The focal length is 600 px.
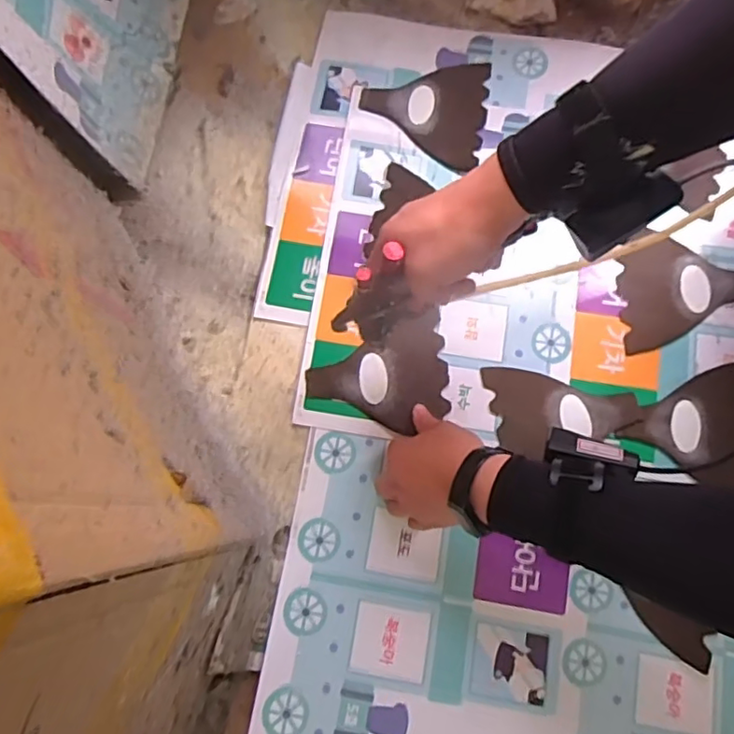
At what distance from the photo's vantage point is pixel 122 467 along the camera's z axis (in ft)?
1.06

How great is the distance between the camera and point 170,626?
1.263 ft

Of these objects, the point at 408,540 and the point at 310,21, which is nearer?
the point at 408,540

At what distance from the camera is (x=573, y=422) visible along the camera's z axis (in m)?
0.58

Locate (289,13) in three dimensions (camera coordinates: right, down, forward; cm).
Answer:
(-9.0, -40.7, 68.6)

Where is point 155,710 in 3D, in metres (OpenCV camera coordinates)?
(-0.151, 0.246, 0.427)

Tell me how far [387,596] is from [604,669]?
0.672 ft

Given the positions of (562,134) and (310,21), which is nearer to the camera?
(562,134)

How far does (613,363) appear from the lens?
1.933 ft

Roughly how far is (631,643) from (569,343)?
0.28m

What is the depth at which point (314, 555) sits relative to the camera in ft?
1.83

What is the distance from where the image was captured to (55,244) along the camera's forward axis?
0.42 meters

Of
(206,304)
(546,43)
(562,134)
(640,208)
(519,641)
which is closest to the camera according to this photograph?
(562,134)

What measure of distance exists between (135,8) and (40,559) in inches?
24.57

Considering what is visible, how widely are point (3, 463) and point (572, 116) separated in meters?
0.33

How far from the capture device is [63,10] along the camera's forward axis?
0.55 meters

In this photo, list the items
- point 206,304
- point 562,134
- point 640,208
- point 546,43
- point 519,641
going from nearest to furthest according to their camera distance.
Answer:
point 562,134 → point 640,208 → point 519,641 → point 206,304 → point 546,43

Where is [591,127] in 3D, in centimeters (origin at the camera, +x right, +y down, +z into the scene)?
(12.5, -13.3, 33.2)

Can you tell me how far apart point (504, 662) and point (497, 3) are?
0.69 m

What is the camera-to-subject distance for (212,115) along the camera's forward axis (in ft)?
2.13

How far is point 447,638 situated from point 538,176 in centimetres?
40.1

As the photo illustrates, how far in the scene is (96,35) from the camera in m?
0.58
